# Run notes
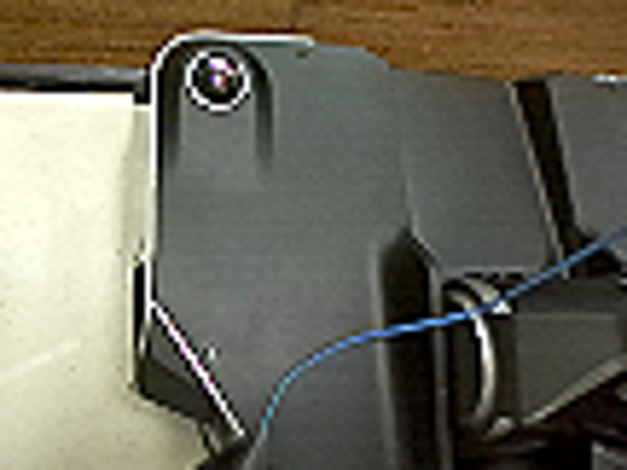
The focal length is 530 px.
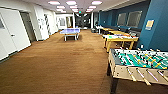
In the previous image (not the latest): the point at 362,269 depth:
451 mm
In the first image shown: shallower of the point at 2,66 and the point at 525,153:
The point at 525,153
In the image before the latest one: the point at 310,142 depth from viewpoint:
481 mm
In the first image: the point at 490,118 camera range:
590 mm
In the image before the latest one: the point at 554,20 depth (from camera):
977 mm
